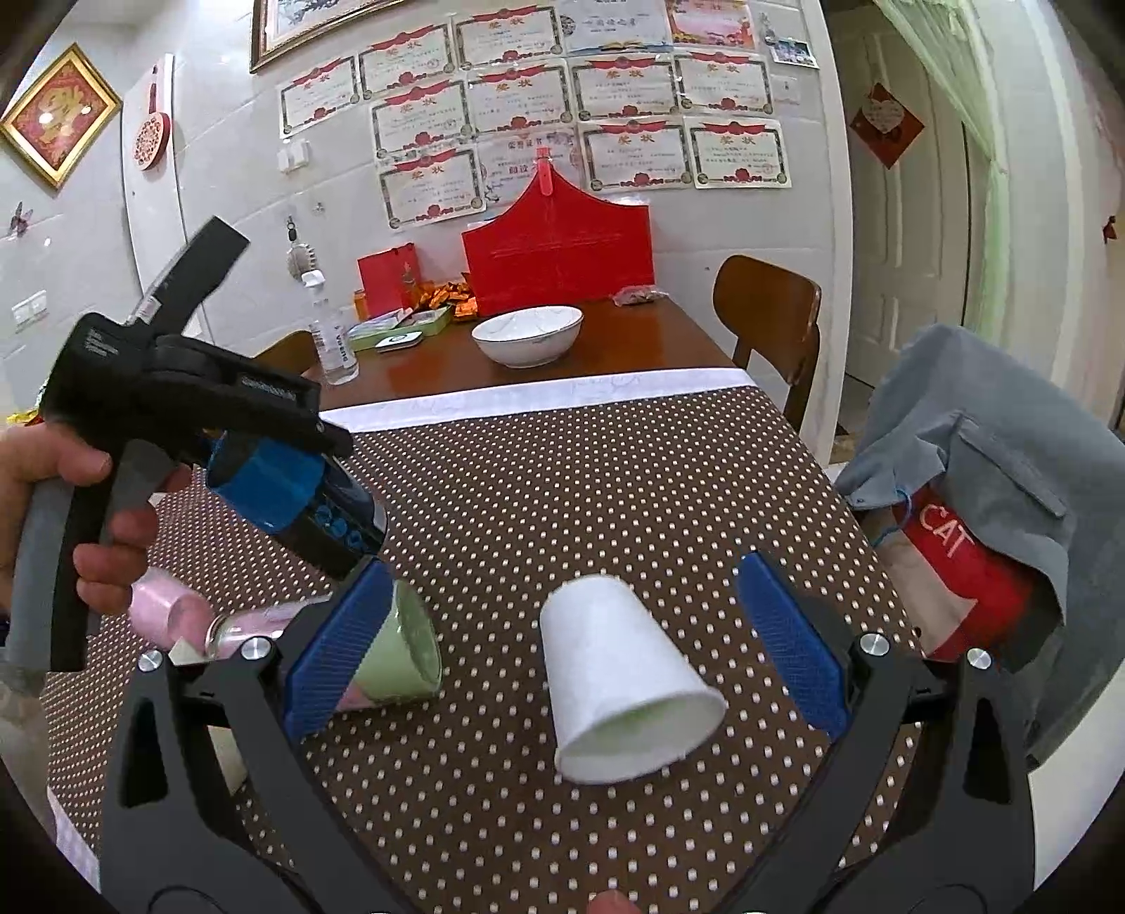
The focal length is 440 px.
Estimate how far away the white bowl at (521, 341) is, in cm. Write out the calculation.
True size ≈ 14.3 cm
Edges: (479, 346), (580, 329)
Apparent size = √((580 - 479)² + (346 - 329)²) = 102 px
Distance from the camera = focal length · true size / apparent size = 440 · 14.3 / 102 = 61.7 cm
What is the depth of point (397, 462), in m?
0.43
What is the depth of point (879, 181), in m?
1.32
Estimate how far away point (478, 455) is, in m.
0.42
